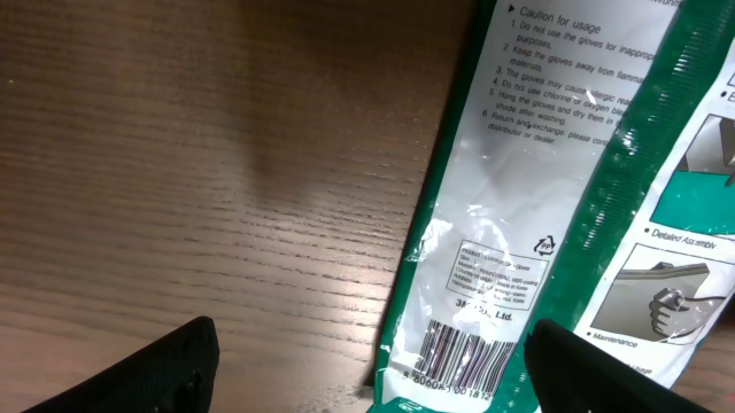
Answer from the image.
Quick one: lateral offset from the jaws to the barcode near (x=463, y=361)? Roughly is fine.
39 mm to the right
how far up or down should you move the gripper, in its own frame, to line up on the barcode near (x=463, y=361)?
51 mm down
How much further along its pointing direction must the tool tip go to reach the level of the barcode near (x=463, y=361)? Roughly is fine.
about 38 mm
